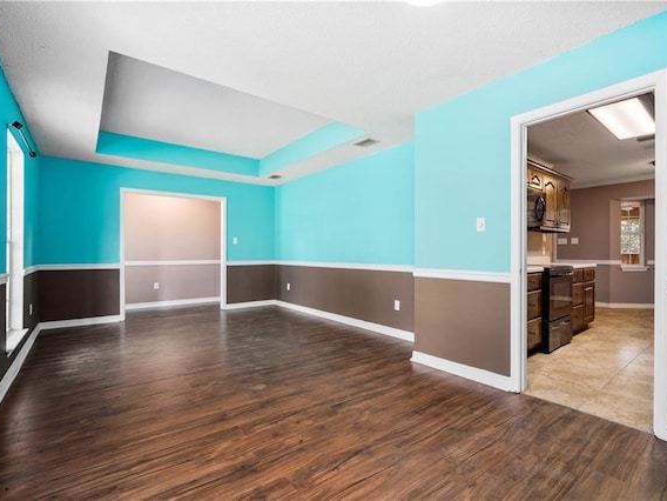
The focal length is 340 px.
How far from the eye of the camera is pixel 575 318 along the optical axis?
4.17 metres

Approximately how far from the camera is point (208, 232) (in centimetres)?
729

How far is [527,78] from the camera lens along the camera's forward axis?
2.42 m

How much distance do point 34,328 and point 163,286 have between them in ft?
8.21

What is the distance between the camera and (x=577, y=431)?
1.95 m

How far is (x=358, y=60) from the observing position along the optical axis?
92.0 inches

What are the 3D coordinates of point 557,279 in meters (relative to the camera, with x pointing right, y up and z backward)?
(2.41, -0.31, -3.53)

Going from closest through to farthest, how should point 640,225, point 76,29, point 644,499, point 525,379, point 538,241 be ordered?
1. point 644,499
2. point 76,29
3. point 525,379
4. point 538,241
5. point 640,225

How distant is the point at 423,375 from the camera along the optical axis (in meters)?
2.86

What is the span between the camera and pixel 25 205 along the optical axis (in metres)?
3.55

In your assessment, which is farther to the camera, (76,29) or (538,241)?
(538,241)

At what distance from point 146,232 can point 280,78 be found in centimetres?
529

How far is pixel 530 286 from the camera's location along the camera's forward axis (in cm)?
317

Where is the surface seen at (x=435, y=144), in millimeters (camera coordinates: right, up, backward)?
(942, 979, -3069)

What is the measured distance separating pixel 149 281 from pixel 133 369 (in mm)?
3959

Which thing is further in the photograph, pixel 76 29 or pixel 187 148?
pixel 187 148

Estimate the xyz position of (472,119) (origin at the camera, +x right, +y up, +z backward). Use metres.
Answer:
(1.17, 1.10, -2.78)

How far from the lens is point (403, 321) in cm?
412

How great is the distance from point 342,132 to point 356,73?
1.52 m

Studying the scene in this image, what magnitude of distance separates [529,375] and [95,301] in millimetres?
5613

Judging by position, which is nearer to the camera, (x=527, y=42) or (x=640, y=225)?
(x=527, y=42)

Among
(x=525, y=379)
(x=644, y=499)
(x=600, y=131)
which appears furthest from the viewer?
(x=600, y=131)

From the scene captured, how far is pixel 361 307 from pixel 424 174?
7.27 ft
